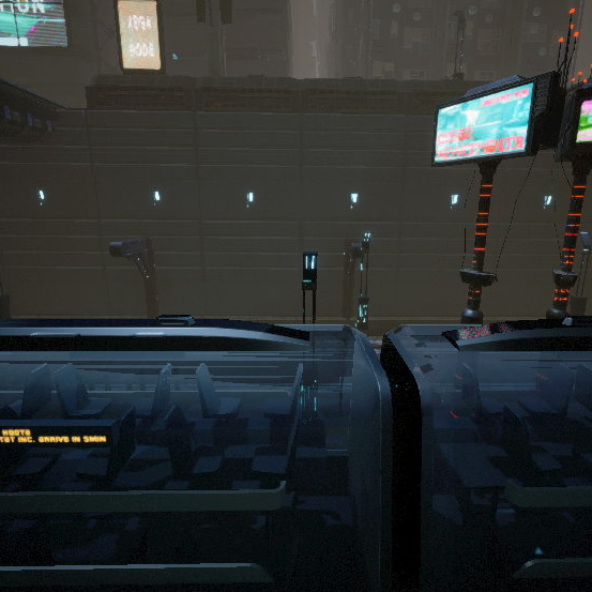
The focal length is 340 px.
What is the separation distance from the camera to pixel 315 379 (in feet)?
30.3

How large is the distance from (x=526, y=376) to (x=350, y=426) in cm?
1140

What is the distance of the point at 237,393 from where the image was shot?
241 inches

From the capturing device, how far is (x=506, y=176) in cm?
1934

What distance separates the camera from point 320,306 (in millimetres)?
21785

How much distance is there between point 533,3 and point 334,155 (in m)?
23.2

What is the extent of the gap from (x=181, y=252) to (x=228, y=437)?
17.3 metres

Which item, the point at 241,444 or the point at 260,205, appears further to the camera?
the point at 260,205

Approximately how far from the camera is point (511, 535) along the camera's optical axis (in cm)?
573

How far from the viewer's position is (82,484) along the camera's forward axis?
4563 millimetres

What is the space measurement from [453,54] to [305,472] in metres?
33.0

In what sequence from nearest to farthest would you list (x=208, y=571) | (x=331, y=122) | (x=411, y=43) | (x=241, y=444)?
(x=208, y=571) < (x=241, y=444) < (x=331, y=122) < (x=411, y=43)

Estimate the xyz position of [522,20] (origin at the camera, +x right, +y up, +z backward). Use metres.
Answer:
(17.75, 21.53, -25.01)

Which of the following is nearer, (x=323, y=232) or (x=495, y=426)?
(x=495, y=426)

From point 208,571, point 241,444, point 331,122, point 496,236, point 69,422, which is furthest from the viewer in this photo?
point 496,236

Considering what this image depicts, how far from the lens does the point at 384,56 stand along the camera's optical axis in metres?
26.5

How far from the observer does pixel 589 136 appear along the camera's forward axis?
23.4ft

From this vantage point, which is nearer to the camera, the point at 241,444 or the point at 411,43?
the point at 241,444

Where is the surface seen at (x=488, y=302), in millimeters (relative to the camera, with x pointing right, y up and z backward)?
(12429, -381, -21548)

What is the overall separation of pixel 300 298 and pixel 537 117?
53.1ft

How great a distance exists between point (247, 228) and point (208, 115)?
6587 mm

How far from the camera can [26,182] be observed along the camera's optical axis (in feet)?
66.7

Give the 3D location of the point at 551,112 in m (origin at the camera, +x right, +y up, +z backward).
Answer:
(5.20, 3.72, -6.56)
